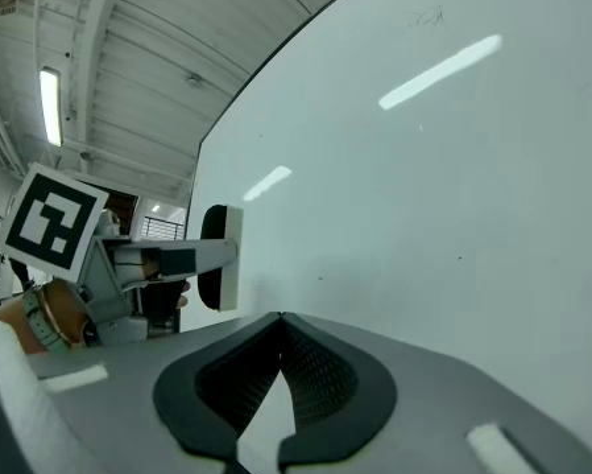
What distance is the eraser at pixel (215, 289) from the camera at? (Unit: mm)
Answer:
~191 millimeters
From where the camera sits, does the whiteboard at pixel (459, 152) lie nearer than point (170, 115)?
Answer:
Yes
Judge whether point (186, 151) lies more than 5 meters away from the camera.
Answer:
No
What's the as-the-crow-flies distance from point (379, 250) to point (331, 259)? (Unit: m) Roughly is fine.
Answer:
~0.05 meters
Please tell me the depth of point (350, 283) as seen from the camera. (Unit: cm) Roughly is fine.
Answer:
~18 centimeters
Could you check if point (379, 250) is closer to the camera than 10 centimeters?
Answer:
No
